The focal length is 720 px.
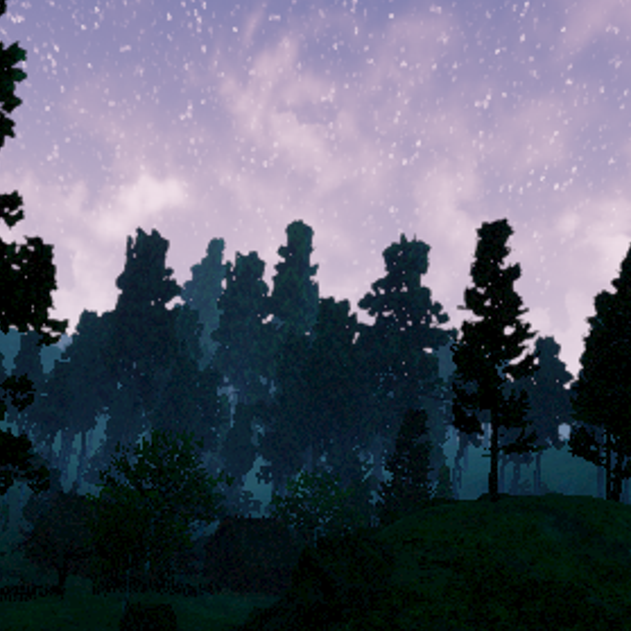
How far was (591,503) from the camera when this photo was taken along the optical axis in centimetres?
4446

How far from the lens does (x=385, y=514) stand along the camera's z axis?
47.3 meters

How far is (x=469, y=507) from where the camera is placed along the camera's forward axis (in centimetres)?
4229

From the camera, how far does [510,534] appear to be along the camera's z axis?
39.1 metres

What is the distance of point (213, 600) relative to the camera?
74624mm

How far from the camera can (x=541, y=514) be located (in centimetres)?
4165

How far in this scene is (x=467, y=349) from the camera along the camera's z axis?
148 feet

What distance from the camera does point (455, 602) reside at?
2831 centimetres

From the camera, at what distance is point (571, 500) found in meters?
44.3
